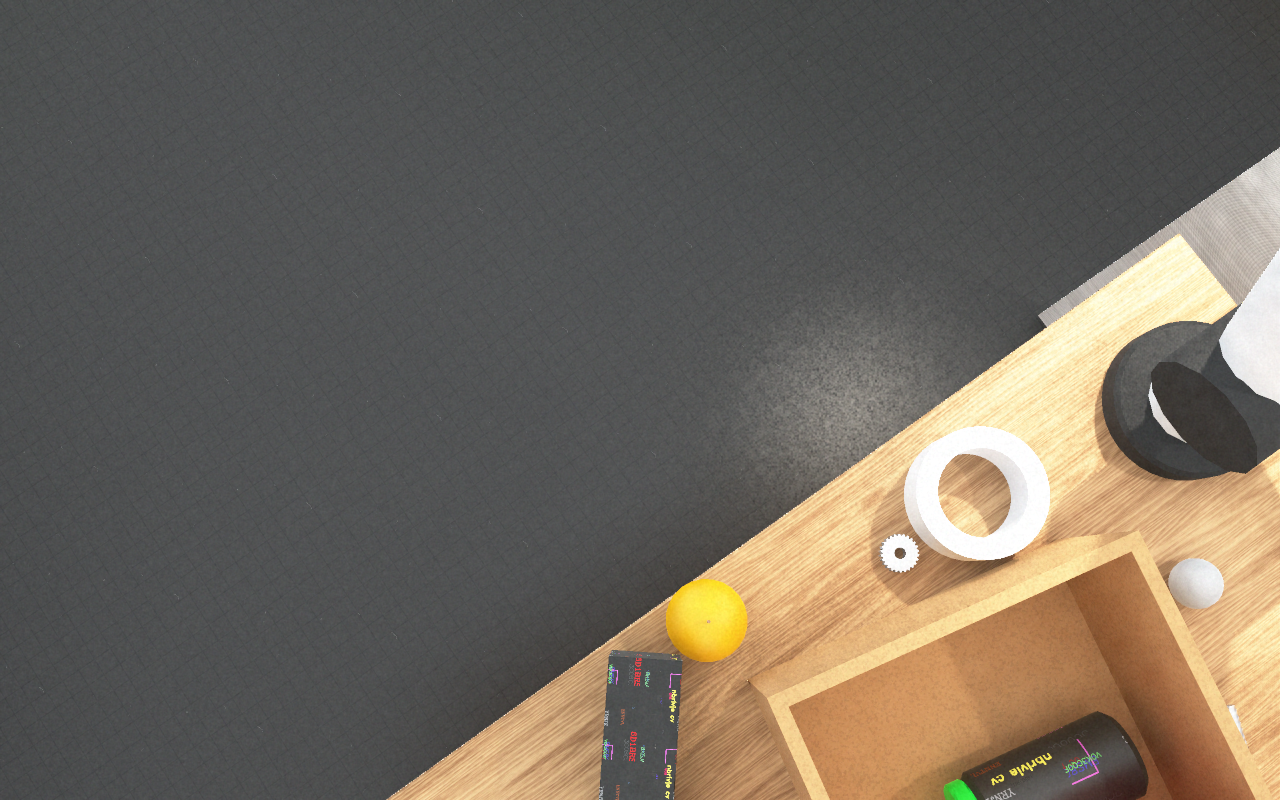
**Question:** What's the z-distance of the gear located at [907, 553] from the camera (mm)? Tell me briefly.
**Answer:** From the viewpoint of this photo, the gear located at [907, 553] is 1022 millimetres away.

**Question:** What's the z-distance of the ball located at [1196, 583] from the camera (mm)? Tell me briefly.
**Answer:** From the viewpoint of this photo, the ball located at [1196, 583] is 987 millimetres away.

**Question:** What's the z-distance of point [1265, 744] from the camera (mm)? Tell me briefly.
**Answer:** From the viewpoint of this photo, point [1265, 744] is 1006 millimetres away.

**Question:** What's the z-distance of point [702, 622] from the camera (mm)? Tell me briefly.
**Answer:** From the viewpoint of this photo, point [702, 622] is 963 millimetres away.

